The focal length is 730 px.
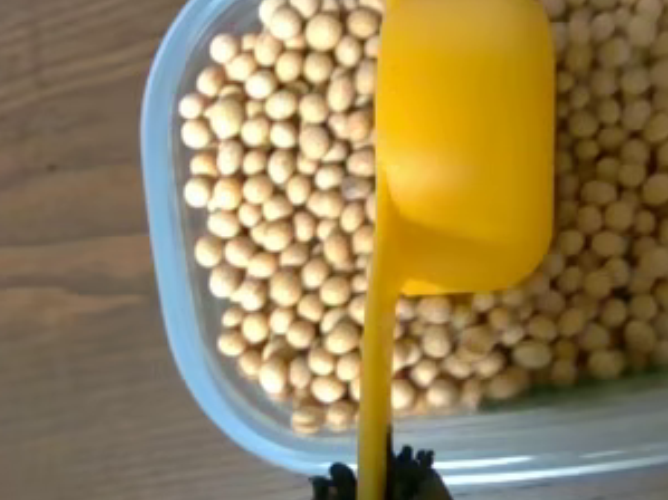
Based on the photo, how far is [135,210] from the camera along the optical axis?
250mm

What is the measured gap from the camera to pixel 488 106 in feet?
0.413

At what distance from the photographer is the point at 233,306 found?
0.531 ft

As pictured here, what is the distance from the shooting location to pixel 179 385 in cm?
24.0

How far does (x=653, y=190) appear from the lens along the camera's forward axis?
0.520 feet

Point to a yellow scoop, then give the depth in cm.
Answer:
(465,126), 12.5 cm

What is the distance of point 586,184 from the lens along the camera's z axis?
0.161m

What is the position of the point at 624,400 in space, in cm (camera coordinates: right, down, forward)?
(5.6, 2.9, 13.6)

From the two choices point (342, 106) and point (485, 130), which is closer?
point (485, 130)

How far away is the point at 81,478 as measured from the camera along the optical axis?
0.250m

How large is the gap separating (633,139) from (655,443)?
69 millimetres

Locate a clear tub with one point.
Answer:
[657,445]

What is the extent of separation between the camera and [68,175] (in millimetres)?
260

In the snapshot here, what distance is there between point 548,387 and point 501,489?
6.5 centimetres

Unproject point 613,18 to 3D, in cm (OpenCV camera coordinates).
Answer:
(6.3, -5.2, 16.3)

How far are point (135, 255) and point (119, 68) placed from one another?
0.066 metres

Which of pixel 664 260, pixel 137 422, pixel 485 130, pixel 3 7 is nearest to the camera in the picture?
pixel 485 130

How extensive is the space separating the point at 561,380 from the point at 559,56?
73mm

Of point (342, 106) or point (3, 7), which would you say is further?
point (3, 7)
